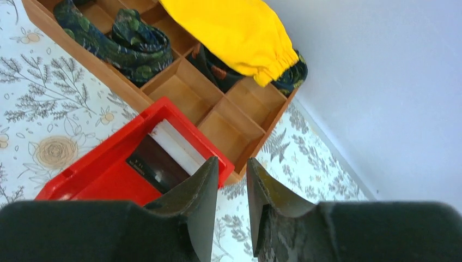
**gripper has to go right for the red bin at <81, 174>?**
No.

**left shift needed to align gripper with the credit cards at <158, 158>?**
Yes.

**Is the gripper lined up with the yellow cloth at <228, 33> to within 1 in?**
No.

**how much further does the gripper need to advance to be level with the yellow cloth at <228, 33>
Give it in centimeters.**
24.2 cm forward.

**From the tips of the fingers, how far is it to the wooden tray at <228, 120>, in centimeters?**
23.9 cm from the fingertips.

